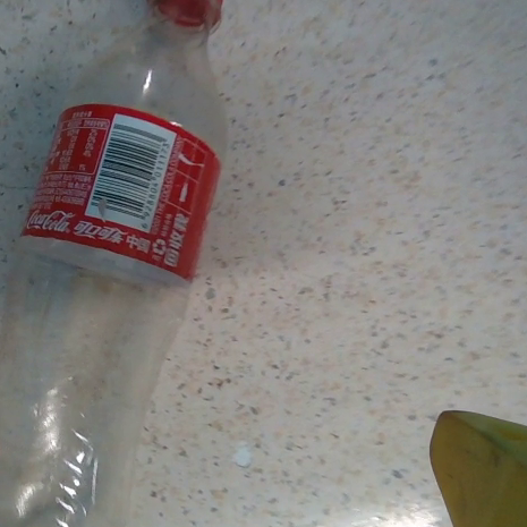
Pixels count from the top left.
Question: Suppose a fan blew on the bottle at (109, 244) from the side that faces the centre of the picture. Which way would it get pushed, right or left?
Answer: left

Question: Is the left half of the image free of the bottle at (109, 244)?
Answer: no

